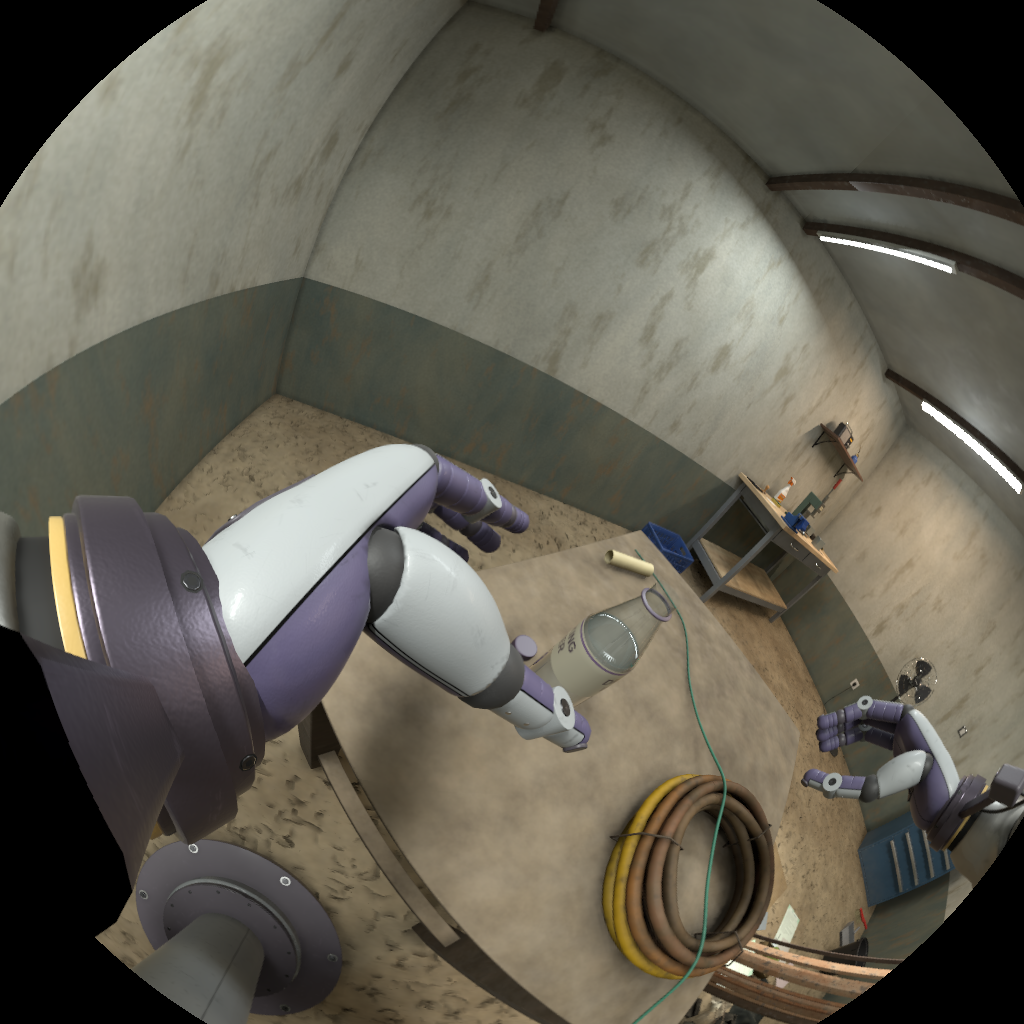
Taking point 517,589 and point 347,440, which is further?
point 347,440

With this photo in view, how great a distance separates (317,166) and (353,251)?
0.55 meters

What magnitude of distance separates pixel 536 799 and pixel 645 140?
2.44 m

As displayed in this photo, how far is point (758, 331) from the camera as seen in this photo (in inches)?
68.19

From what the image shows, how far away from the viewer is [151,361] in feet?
2.10

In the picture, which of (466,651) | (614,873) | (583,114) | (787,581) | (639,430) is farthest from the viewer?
(787,581)

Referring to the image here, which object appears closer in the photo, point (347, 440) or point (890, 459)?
point (347, 440)

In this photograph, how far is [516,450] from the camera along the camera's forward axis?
7.327 ft

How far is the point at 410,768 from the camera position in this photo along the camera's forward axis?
263 millimetres

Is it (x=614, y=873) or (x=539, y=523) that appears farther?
(x=539, y=523)

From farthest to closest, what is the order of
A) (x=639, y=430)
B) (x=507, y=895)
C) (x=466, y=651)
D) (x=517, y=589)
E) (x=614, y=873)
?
(x=639, y=430) > (x=517, y=589) > (x=614, y=873) > (x=507, y=895) > (x=466, y=651)

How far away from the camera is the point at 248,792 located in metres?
0.55

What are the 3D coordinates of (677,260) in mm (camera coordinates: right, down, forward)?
(914, -1389, 1496)

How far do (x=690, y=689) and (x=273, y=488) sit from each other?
1.66 metres

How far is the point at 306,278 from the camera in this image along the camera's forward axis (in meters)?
1.43

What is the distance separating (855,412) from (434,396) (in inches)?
139.08

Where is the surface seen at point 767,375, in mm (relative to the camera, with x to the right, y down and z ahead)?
(1771, -946, 1925)

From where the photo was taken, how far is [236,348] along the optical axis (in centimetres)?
115.0

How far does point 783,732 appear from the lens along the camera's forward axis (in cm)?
53.2

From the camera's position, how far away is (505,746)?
323mm

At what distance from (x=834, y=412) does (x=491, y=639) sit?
3.50 m

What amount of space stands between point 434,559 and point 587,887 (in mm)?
407

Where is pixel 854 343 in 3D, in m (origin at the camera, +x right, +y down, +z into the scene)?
(2.716, -1.336, 1.686)
